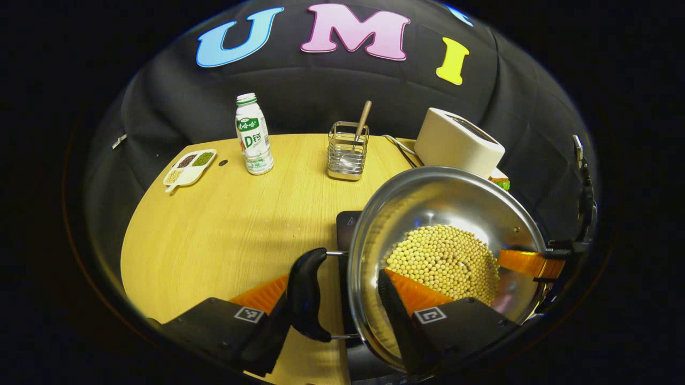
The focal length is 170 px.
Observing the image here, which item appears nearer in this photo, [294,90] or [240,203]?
[240,203]

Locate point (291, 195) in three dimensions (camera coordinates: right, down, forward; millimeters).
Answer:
(-97, 1, 320)

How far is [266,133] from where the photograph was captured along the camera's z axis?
311 millimetres

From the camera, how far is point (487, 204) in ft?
0.603

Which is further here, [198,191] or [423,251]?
[198,191]

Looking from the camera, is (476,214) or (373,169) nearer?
(476,214)

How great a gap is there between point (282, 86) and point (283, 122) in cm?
15.6

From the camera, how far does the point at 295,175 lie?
0.364 m

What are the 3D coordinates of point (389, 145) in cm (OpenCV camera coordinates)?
(14.5, -17.1, 48.3)

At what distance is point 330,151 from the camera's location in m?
0.340

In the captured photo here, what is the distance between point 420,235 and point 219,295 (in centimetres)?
30.4

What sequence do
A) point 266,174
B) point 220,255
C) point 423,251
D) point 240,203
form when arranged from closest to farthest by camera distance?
point 423,251 < point 220,255 < point 240,203 < point 266,174

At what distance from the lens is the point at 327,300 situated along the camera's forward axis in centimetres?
18.1

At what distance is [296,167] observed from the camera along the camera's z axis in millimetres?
385

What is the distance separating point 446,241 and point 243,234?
1.012ft

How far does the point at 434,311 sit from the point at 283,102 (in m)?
0.664

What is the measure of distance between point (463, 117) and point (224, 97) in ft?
3.355

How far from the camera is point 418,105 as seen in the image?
0.546m

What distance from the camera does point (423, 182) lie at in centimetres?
18.0

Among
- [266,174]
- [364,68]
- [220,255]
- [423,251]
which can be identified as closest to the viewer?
[423,251]

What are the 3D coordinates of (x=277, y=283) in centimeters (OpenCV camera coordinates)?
(-5.0, 7.8, 11.0)

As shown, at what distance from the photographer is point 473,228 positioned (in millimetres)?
196

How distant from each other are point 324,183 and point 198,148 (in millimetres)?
530
